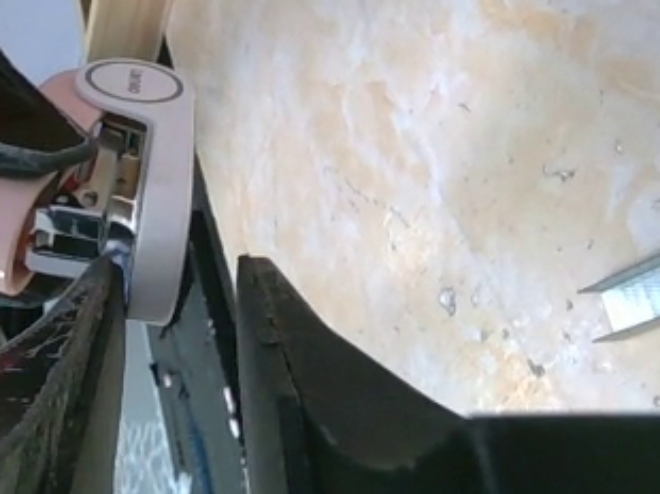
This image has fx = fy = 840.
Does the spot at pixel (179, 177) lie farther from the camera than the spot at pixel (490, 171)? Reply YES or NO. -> NO
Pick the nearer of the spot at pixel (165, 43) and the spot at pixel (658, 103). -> the spot at pixel (658, 103)
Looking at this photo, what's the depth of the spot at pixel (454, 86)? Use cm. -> 26.8 cm
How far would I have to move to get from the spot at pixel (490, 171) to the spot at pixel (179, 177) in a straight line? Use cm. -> 13.4 cm
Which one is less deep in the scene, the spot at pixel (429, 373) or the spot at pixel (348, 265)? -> the spot at pixel (429, 373)
